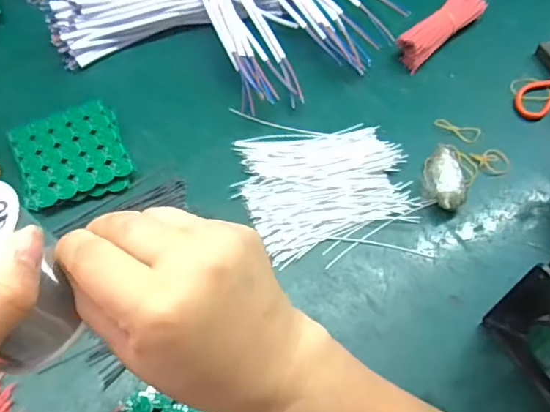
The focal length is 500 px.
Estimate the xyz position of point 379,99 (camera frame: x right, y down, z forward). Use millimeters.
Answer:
(123, -124, 581)

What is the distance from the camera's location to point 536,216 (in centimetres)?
49.3

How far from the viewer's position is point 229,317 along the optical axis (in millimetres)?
193

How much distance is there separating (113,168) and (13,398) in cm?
21.7

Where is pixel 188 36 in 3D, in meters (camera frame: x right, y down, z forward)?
(-0.105, -0.207, 0.614)

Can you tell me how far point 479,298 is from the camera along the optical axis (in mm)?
443

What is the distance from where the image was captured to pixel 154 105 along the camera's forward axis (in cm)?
55.8

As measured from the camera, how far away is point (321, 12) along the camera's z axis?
0.590 m

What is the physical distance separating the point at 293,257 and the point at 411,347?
0.131 meters

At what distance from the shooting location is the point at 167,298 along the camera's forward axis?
181mm

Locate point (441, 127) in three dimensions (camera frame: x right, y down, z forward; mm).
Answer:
(188, -88, 557)

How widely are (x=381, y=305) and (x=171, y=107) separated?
0.312m

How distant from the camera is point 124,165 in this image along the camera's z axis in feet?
1.638

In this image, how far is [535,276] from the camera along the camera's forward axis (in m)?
0.338

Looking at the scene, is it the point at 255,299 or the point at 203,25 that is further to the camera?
the point at 203,25

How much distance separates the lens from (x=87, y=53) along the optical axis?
0.586 metres

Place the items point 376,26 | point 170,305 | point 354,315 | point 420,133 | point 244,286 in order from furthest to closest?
1. point 376,26
2. point 420,133
3. point 354,315
4. point 244,286
5. point 170,305

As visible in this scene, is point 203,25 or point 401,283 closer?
point 401,283

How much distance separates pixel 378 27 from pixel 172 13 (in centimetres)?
25.1

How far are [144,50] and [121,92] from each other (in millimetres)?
74

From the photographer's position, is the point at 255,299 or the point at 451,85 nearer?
the point at 255,299

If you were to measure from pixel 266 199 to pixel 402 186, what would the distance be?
0.139m

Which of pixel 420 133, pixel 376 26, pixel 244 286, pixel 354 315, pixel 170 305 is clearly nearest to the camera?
pixel 170 305
